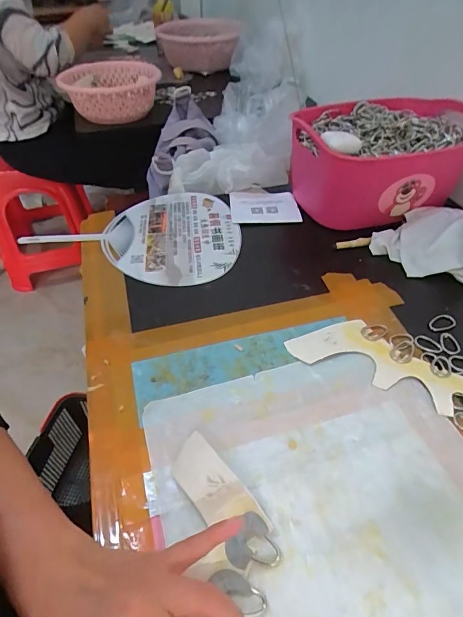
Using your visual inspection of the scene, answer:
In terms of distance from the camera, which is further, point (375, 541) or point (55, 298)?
point (55, 298)

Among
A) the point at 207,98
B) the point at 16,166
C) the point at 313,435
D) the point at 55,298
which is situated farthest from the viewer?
the point at 55,298

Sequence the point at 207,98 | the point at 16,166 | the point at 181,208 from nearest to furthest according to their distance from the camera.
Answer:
1. the point at 181,208
2. the point at 207,98
3. the point at 16,166

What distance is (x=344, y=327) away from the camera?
43.5 centimetres

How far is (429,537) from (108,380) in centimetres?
31.1

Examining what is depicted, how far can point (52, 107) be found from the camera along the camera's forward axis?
1.203 m

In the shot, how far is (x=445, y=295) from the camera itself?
0.479 m

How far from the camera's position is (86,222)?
0.585 m

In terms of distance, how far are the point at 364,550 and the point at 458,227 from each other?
402 millimetres

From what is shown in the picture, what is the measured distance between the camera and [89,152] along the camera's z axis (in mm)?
1058

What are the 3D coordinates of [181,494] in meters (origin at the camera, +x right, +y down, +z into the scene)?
(-0.040, 0.149, 0.306)

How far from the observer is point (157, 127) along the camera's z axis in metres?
0.889

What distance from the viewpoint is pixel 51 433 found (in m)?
1.024

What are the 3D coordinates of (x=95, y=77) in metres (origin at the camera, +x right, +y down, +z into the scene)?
(-0.333, -0.565, 0.933)

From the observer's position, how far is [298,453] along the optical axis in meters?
0.333

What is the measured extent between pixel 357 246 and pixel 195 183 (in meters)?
0.296

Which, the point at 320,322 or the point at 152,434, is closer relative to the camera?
the point at 152,434

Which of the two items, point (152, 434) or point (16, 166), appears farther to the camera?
point (16, 166)

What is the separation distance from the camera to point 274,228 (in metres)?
0.588

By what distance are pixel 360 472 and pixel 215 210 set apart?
0.444 metres

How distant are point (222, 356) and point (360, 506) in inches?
7.46

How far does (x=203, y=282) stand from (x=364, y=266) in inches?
8.72

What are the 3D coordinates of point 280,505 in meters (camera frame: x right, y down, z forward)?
(0.039, 0.158, 0.305)
